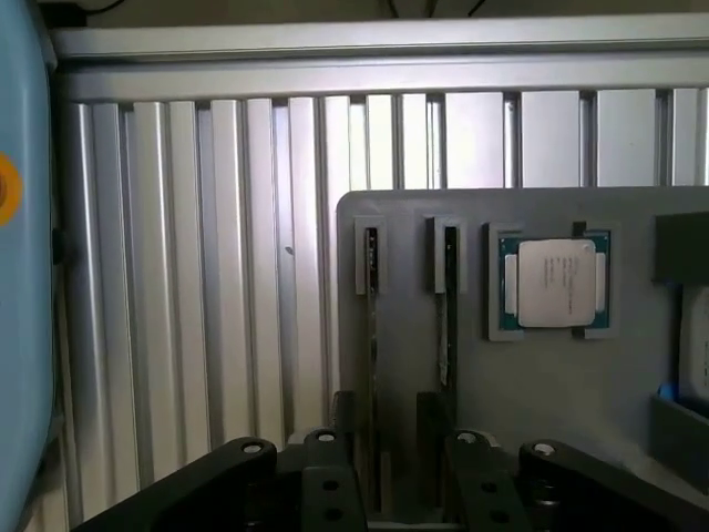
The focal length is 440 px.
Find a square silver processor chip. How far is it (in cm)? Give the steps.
Position in the image: (555, 268)
Edges: (556, 239), (556, 327)
Span in the image = 327 - 239 = 88 px
True span ~ 4.2 cm
Distance = focal length * true span / span in the image = 440 * 4.2 / 88 = 21.0 cm
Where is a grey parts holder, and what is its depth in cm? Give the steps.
Position in the image: (557, 385)
Edges: (339, 328), (673, 341)
Span in the image = sqrt((673 - 339)**2 + (341 - 328)**2) = 334 px
True span ~ 17.3 cm
Distance = focal length * true span / span in the image = 440 * 17.3 / 334 = 22.8 cm
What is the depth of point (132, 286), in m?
0.233
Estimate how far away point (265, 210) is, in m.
0.231
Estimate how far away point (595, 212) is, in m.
0.220
